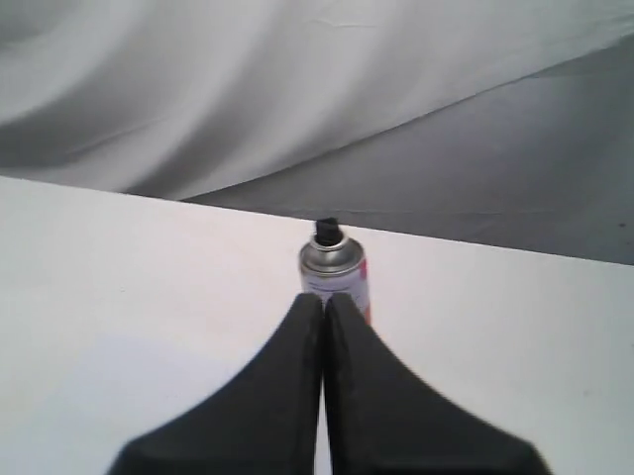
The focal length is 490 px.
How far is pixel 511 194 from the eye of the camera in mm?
883

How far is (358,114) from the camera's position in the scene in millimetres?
856

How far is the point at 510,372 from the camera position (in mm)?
454

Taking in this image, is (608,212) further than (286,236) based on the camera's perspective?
Yes

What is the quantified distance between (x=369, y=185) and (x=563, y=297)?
463mm

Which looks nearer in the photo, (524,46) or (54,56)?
(524,46)

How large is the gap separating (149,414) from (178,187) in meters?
0.686

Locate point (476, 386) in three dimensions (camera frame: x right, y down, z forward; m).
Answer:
(0.146, 0.151, 0.444)

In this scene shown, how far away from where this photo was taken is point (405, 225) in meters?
0.961

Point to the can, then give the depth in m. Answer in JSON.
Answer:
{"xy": [335, 277], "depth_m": 0.393}

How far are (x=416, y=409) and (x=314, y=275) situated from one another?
33.1 centimetres

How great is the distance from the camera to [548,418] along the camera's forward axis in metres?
0.412

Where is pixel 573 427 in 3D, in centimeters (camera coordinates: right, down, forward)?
(21.1, 17.0, 40.3)

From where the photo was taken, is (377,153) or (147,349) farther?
(377,153)

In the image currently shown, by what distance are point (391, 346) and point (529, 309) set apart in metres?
0.155

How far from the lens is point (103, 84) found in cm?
96.2

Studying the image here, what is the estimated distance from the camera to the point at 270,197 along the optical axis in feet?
3.329

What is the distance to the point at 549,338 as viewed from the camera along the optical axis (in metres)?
0.483
